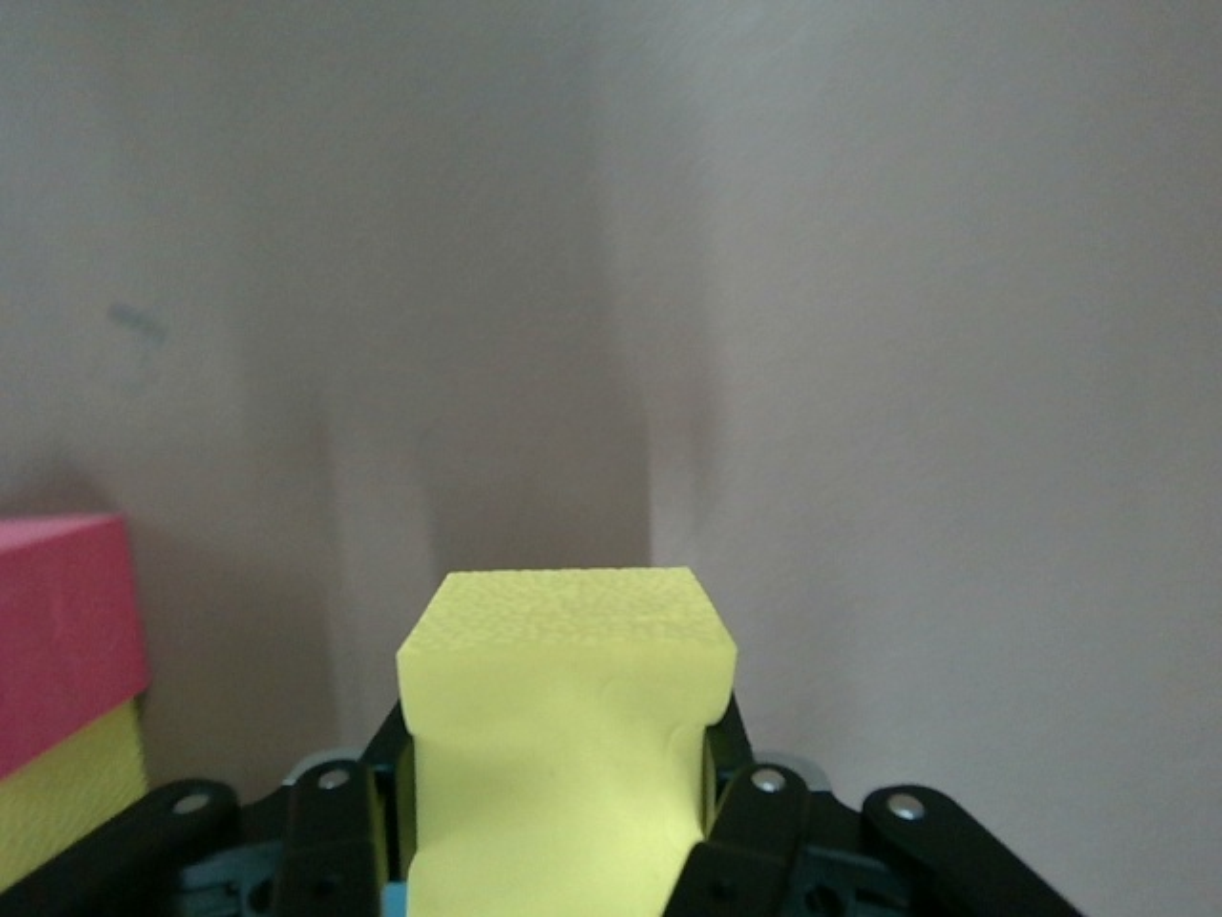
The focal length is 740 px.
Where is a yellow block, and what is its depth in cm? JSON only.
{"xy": [569, 725], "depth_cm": 13.2}
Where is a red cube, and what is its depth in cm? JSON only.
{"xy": [65, 631], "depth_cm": 21.8}
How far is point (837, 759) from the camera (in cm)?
24.1
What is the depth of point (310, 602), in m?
0.242
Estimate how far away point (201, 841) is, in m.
0.102
